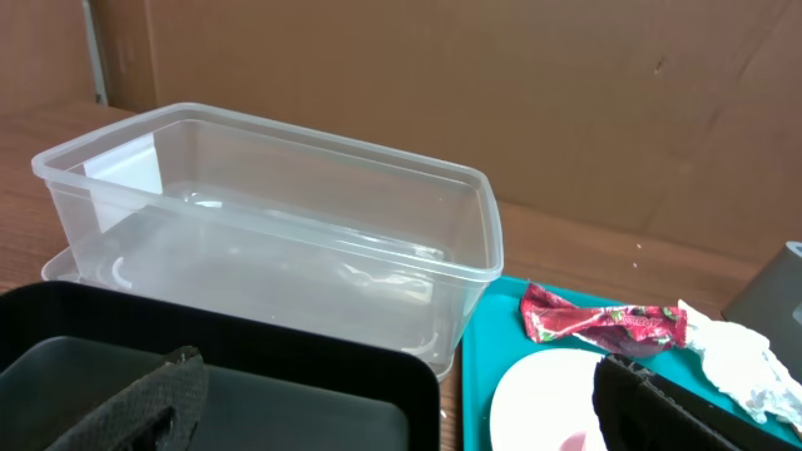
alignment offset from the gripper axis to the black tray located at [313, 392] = 59 millimetres left / 147 millimetres down
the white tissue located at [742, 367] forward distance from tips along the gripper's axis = 185 millimetres
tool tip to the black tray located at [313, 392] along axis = 124 millimetres
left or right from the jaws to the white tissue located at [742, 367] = Right
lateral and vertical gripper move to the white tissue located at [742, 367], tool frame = 290 millimetres right / 187 millimetres down
